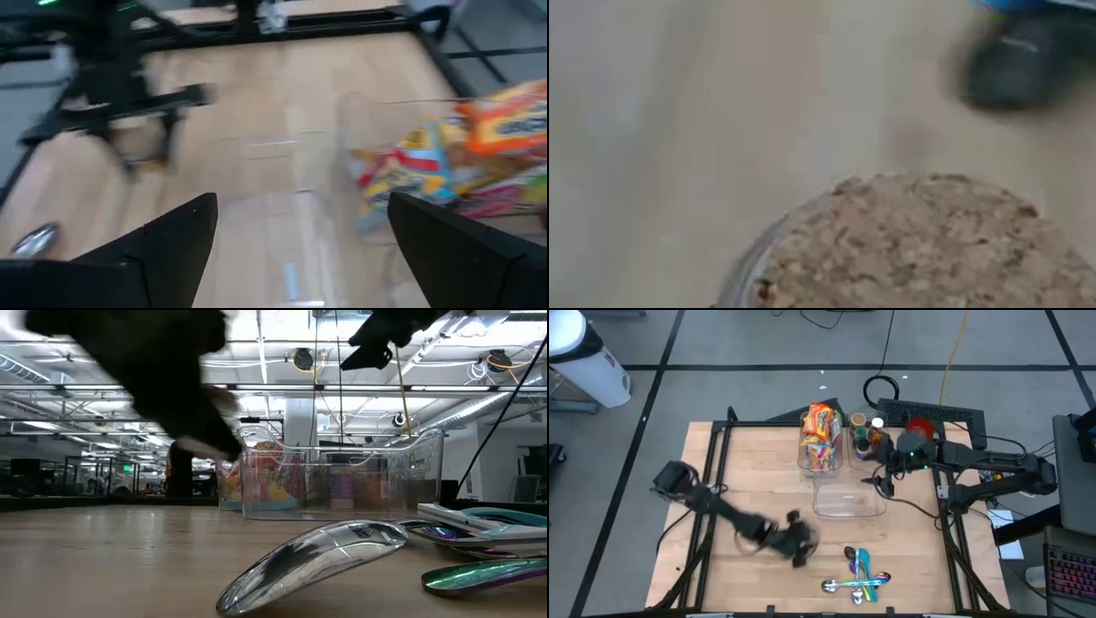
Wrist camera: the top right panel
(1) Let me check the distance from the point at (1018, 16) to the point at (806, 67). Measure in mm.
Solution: ~76 mm
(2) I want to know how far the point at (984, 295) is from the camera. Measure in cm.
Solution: ~6.3 cm
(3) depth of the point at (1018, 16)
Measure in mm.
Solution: ~221 mm
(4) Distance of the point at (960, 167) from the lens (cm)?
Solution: ~20.4 cm
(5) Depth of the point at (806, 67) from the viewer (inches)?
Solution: ~8.9 in
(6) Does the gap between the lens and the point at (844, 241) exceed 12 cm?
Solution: nope
